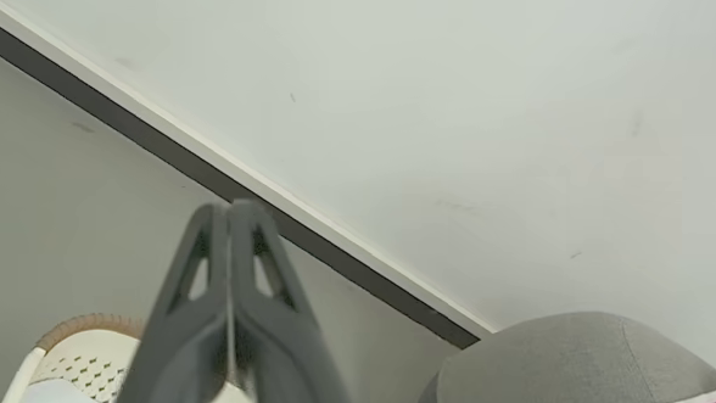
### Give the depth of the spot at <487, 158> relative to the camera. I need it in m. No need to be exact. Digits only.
0.83

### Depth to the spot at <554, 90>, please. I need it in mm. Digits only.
771

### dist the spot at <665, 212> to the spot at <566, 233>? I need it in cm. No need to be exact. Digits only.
12

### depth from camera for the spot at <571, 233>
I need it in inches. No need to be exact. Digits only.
36

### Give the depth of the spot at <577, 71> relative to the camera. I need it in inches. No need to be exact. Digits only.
30

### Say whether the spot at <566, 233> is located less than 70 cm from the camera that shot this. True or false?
false

